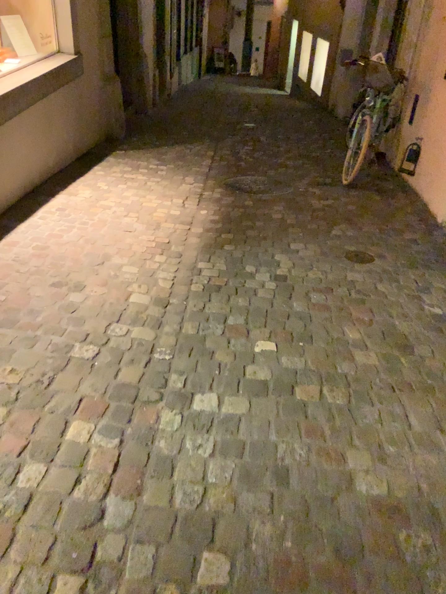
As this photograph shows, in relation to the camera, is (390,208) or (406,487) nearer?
(406,487)

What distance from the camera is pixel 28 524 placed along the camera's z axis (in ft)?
4.41

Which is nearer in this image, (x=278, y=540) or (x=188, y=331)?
(x=278, y=540)

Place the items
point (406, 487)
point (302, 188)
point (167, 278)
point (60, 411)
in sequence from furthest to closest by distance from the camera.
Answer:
1. point (302, 188)
2. point (167, 278)
3. point (60, 411)
4. point (406, 487)

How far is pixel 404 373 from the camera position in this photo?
208cm

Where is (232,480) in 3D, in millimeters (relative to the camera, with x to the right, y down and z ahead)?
(32, 588, 1529)

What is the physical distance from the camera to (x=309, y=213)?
388cm

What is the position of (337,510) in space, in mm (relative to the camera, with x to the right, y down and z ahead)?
(336, 646, 1449)

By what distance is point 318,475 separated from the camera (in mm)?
1563

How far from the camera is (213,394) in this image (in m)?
1.90

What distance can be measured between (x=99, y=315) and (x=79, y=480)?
955 millimetres

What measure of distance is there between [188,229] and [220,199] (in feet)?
2.56

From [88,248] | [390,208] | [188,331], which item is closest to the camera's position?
[188,331]

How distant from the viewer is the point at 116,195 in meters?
3.91

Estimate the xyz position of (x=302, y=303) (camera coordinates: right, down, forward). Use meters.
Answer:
(0.42, 0.07, 2.58)

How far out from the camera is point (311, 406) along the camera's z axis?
1.86 metres

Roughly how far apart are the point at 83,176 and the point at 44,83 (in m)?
0.81

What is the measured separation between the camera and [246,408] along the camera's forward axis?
1835mm

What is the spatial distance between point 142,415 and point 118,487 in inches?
12.5

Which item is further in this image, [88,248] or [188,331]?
[88,248]

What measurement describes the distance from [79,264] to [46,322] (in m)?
0.62

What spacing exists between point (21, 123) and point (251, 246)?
1828 mm

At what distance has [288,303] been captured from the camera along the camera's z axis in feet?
8.44
